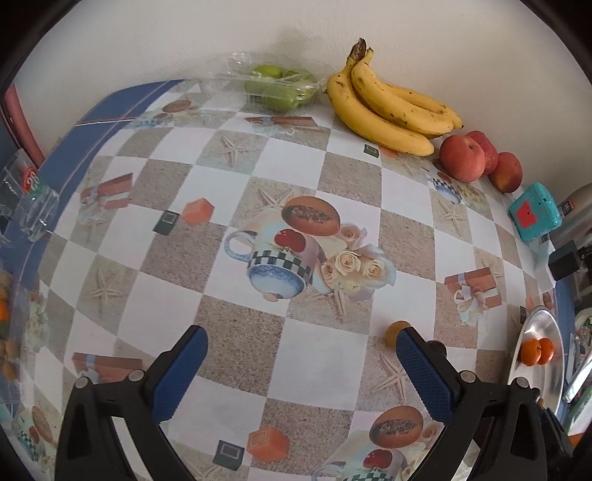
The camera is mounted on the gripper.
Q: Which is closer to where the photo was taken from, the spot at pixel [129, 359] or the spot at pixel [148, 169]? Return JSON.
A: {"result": "spot at pixel [129, 359]"}
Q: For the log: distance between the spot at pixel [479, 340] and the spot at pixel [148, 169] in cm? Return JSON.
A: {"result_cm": 41.4}
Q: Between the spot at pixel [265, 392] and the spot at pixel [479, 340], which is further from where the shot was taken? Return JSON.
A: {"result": "spot at pixel [479, 340]"}
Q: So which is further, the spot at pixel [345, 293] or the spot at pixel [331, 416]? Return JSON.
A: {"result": "spot at pixel [345, 293]"}
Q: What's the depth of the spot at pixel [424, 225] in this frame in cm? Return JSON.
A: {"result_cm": 21.9}
